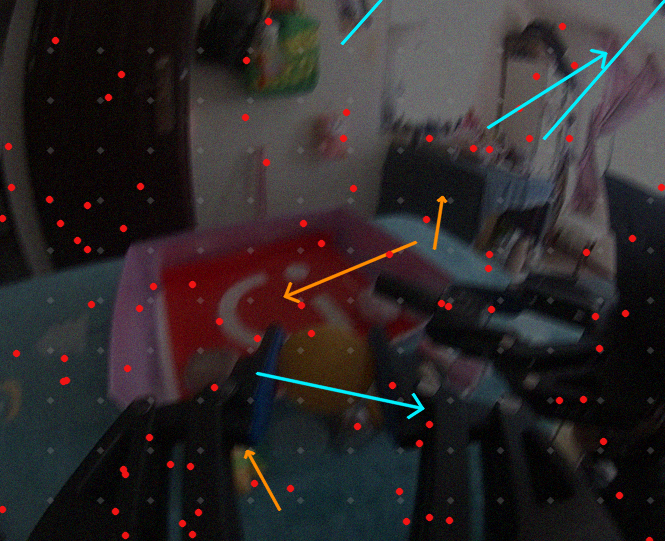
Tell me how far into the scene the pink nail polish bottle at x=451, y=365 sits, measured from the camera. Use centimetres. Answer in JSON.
{"estimate_cm": 23.6}
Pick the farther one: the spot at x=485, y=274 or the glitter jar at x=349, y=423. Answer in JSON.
{"estimate": "spot at x=485, y=274"}
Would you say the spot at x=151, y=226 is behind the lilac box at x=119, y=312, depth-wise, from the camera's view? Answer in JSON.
{"estimate": true}
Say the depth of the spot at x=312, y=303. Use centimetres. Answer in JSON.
{"estimate_cm": 32.3}
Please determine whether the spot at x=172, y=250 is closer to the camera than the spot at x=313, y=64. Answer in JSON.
{"estimate": true}
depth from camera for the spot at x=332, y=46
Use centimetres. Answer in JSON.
{"estimate_cm": 104.0}
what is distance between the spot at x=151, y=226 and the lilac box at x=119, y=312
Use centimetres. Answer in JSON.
{"estimate_cm": 84.8}
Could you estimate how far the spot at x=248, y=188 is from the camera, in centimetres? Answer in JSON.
{"estimate_cm": 124.3}
